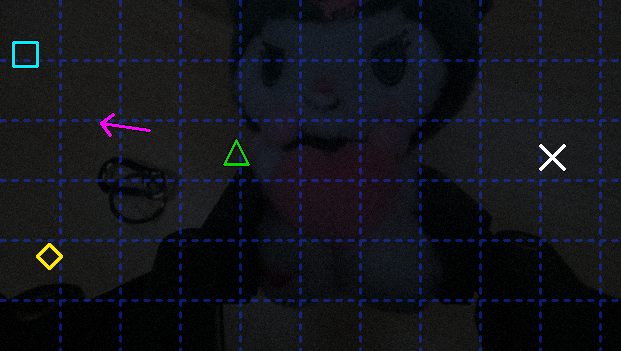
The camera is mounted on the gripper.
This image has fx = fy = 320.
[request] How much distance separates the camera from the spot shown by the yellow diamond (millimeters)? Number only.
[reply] 197
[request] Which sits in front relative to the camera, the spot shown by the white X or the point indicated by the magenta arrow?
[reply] spot shown by the white X
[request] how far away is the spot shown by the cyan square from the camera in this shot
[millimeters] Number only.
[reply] 213
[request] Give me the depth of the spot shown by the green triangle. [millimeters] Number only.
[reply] 187
